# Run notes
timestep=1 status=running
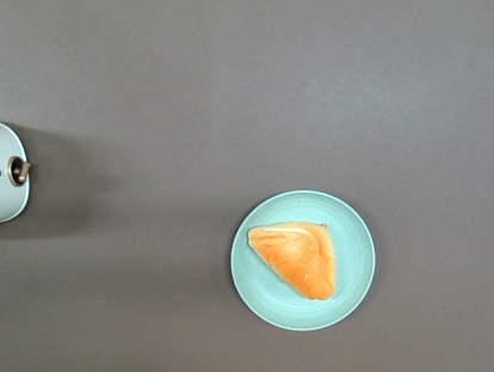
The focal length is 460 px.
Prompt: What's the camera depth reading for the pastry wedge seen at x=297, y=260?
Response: roughly 61.0cm

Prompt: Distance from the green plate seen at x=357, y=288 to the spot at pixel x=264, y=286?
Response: roughly 13.2cm

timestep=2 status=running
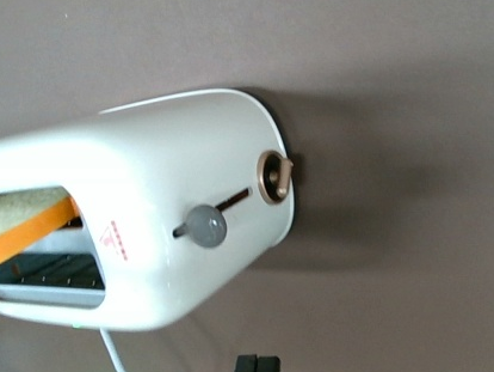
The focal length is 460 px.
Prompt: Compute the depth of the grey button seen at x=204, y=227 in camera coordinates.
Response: roughly 24.3cm

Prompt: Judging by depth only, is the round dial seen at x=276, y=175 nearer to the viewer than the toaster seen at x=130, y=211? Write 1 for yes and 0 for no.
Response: 0

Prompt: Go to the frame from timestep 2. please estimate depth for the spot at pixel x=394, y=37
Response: roughly 30.1cm

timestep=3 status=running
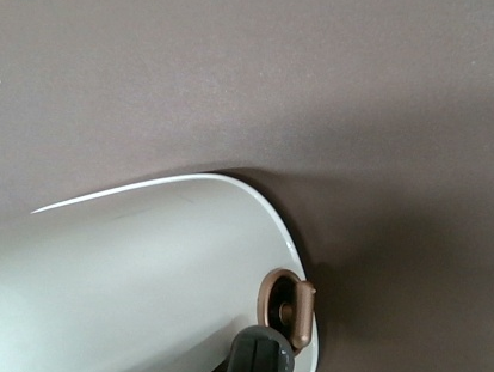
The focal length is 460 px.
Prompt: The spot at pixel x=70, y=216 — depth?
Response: roughly 18.9cm

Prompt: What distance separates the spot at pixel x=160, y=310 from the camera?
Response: roughly 15.2cm

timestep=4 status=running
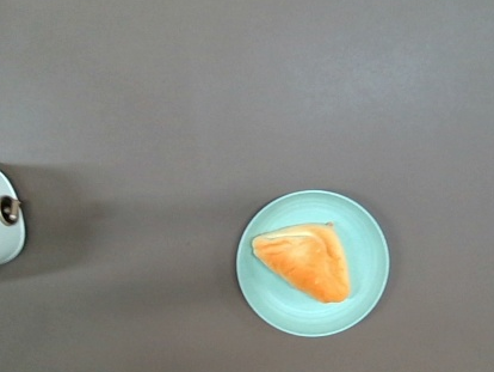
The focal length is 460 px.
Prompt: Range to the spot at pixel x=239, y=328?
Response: roughly 63.7cm

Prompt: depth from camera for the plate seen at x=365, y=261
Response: roughly 59.9cm

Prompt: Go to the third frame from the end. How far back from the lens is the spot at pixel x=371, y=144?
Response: roughly 33.0cm

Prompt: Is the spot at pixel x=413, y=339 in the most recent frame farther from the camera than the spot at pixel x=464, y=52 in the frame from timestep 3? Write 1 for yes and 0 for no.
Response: 1

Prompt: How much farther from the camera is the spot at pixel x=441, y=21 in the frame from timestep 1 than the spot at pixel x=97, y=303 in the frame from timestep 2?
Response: 31.0cm

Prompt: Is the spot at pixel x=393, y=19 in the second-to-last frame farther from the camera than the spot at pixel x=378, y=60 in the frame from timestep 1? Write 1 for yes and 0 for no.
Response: 0

